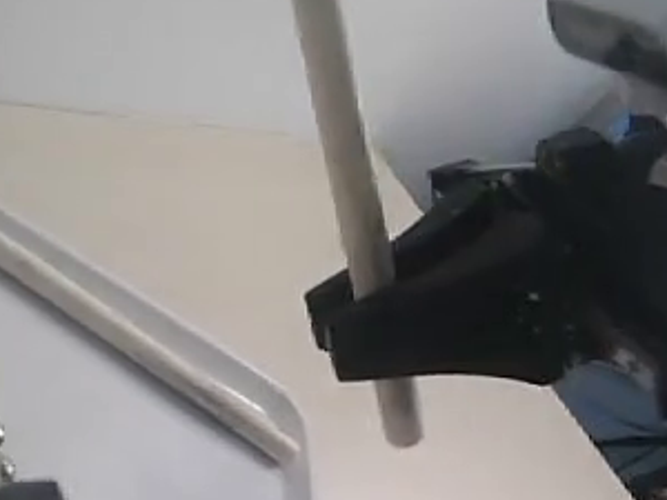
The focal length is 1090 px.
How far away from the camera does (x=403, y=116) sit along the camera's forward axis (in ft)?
3.49

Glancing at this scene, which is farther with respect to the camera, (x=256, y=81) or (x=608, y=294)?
(x=256, y=81)

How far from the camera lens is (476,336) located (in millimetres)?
313

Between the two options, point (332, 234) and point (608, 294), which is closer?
point (608, 294)

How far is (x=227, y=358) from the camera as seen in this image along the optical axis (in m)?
0.61

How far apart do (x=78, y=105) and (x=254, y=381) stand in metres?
0.21

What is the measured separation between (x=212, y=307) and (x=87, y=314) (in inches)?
4.74

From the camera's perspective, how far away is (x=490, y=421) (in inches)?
34.22

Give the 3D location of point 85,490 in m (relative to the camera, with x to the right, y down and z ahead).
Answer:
(-0.108, 0.105, 0.480)

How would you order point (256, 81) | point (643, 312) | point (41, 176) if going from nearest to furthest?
point (643, 312)
point (41, 176)
point (256, 81)

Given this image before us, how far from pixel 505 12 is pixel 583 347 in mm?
726

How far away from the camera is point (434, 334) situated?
311mm

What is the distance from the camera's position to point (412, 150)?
1.17 m

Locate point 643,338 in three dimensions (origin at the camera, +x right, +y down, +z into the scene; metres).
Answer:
(0.085, 0.024, 0.298)

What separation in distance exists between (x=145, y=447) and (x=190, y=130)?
1.082ft

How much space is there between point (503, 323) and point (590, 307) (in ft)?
0.08

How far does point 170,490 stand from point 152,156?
276 millimetres

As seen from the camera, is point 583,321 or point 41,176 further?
point 41,176

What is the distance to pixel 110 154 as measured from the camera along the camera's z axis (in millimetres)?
692

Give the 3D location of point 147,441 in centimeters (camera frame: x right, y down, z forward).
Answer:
(-9.0, 9.3, 53.3)

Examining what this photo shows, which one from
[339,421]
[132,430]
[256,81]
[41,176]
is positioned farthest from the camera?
[256,81]

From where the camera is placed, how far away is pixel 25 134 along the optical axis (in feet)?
2.08

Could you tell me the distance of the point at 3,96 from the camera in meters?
0.63
